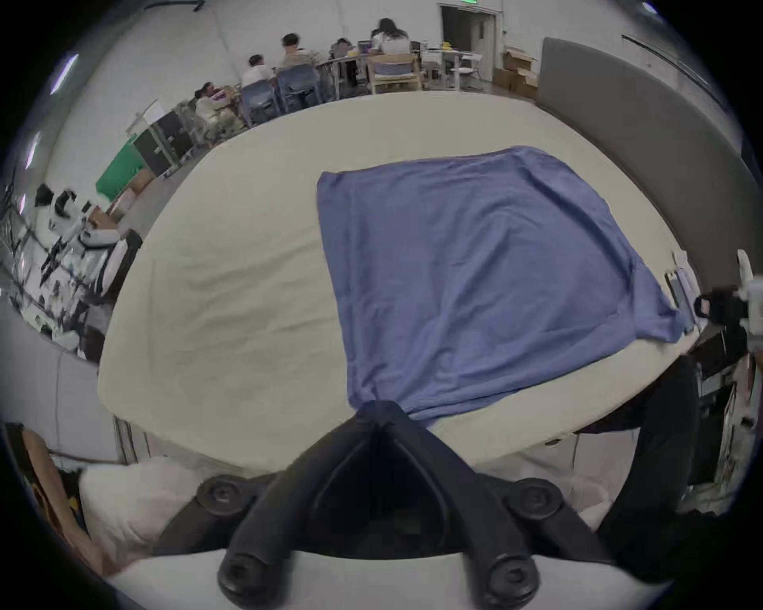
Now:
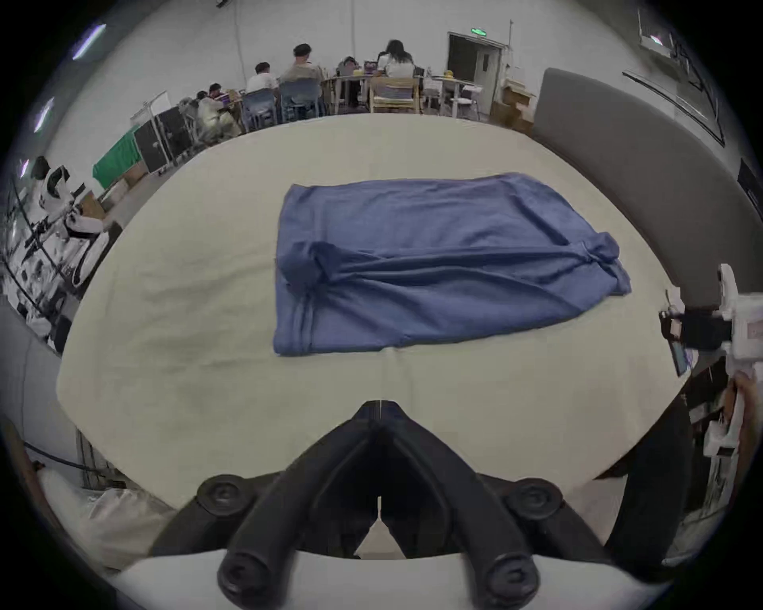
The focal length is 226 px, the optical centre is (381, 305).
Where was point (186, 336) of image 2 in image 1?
[247, 311]
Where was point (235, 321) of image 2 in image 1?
[293, 292]
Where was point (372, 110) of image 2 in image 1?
[374, 88]
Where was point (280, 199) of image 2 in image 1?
[313, 185]
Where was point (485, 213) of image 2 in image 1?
[498, 186]
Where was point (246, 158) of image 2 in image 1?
[264, 150]
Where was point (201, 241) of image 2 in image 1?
[242, 230]
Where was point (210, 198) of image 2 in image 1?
[239, 191]
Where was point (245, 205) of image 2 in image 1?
[279, 194]
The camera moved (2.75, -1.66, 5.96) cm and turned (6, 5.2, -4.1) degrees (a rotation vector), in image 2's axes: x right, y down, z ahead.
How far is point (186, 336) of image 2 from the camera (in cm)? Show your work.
Match in image 1: (247, 311)
Lens distortion: too large to triangulate
Depth by eye ≈ 23.6 cm
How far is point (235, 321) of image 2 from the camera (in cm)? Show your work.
Match in image 1: (293, 292)
Lens distortion: too large to triangulate
Depth by eye ≈ 24.9 cm
